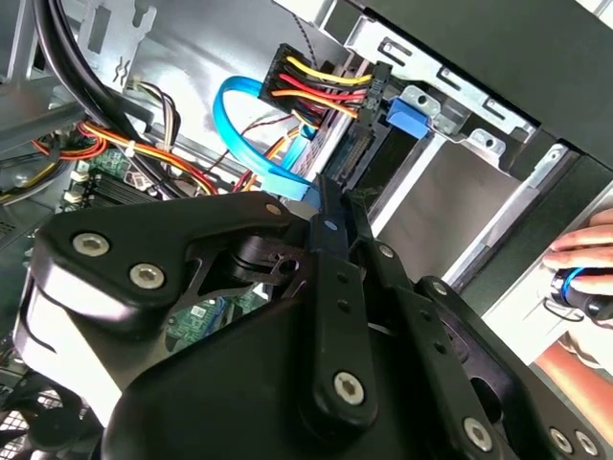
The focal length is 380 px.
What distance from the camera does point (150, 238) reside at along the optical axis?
0.261 feet

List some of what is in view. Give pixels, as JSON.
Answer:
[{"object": "blue flat cable", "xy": [237, 144]}]

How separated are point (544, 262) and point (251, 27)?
1.122ft

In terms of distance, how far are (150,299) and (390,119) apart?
11.9 centimetres

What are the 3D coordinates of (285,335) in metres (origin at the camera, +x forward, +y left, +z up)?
(0.078, 0.004, -0.022)

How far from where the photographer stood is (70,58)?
0.576 ft

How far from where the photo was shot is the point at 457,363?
0.079m

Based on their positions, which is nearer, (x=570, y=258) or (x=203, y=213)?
(x=203, y=213)

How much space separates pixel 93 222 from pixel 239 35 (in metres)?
0.250

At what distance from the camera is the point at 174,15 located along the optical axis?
10.81 inches

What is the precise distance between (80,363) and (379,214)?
0.140 meters

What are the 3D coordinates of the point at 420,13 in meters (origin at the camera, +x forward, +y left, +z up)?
(0.124, -0.038, 0.071)

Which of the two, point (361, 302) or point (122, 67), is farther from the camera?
point (122, 67)

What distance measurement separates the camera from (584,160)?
0.149 metres

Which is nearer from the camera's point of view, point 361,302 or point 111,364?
point 111,364

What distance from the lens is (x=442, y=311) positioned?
10.6 centimetres

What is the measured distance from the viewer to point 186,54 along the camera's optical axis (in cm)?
28.7

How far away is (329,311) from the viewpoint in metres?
0.079
